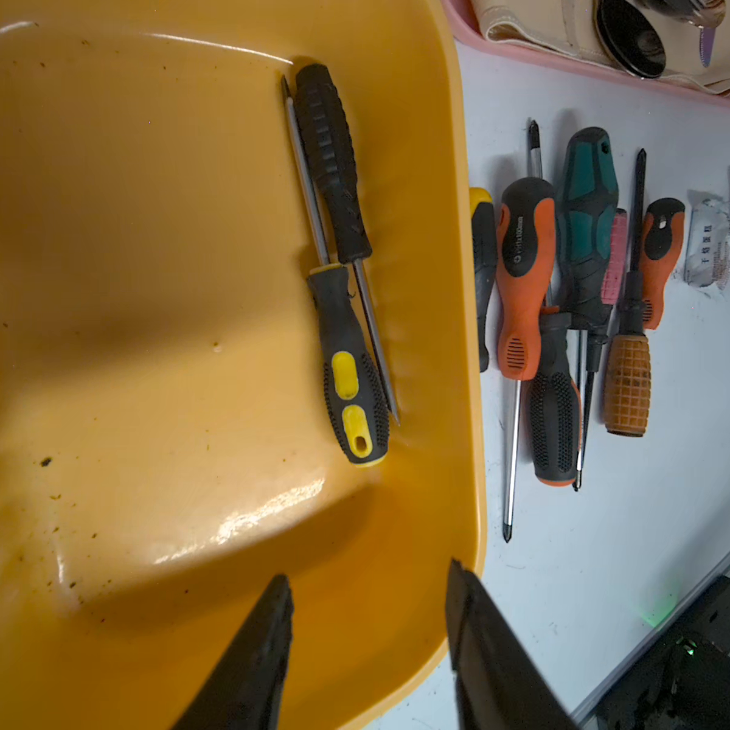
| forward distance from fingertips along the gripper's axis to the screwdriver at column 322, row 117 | 5 in |
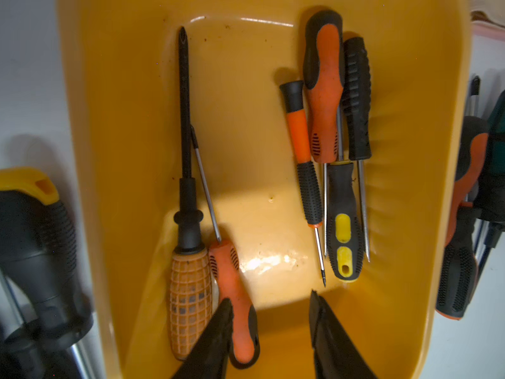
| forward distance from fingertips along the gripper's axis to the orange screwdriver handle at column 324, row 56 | 3 in |
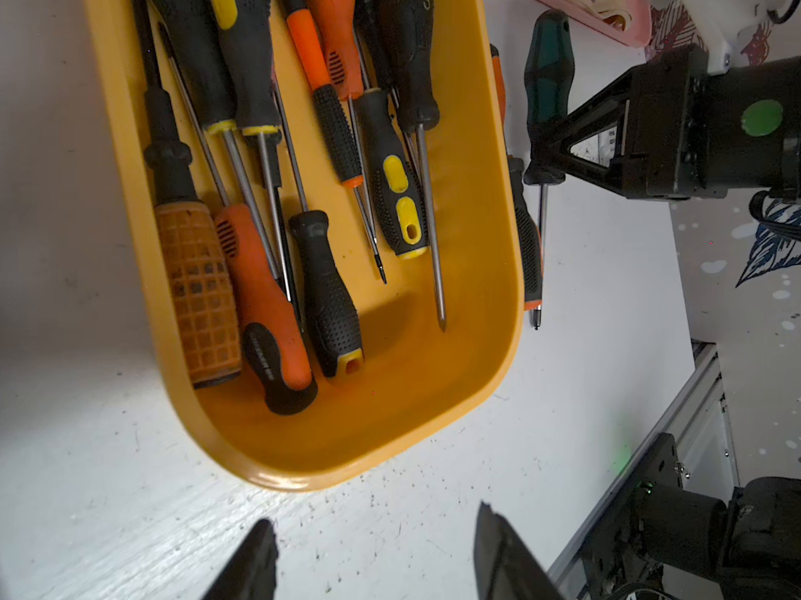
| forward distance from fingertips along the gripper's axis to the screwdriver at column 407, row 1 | 7 in |
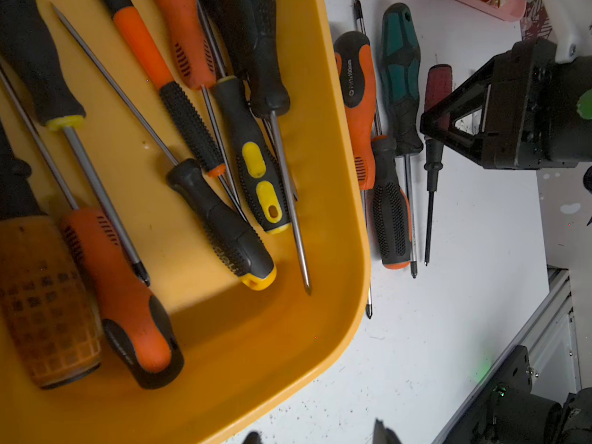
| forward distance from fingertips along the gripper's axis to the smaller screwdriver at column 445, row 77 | 9 in |
